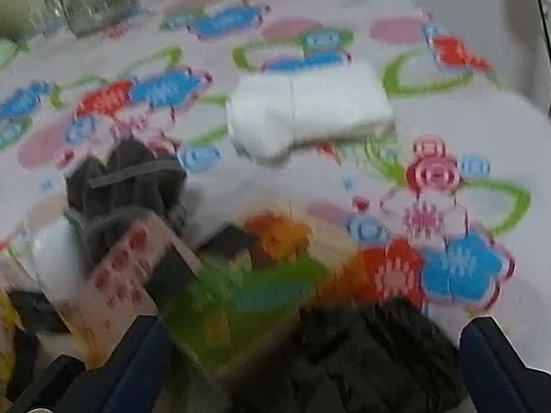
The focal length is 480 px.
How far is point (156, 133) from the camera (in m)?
0.30
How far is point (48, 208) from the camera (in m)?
0.23
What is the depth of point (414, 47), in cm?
34.1
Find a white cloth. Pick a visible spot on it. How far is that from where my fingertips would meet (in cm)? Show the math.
Where the fingertips would meet: pixel (317, 330), depth ≈ 12.9 cm
White cloth: pixel (277, 112), depth ≈ 24.3 cm
Forward = object depth − fingertip depth = 24.3 − 12.9 = 11.4 cm
Right of the fingertips ≈ -2.0 cm
Down from the fingertips ≈ -8.2 cm
Total distance = √(forward² + right² + down²) = √(11.4² + (-2.0)² + (-8.2)²) = 14.2 cm
